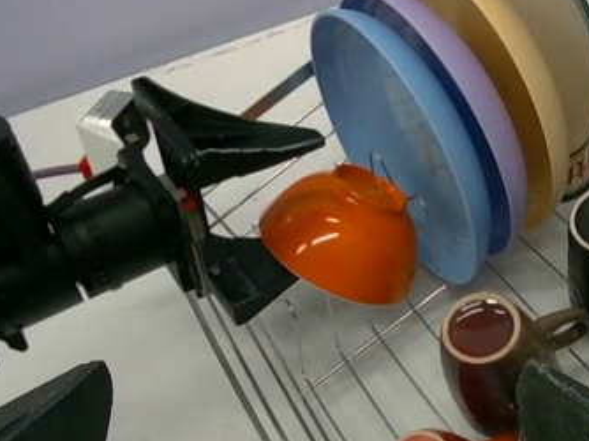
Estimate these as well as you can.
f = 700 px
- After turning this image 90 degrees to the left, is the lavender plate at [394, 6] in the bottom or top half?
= top
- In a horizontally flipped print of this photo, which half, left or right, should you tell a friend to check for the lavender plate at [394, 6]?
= left
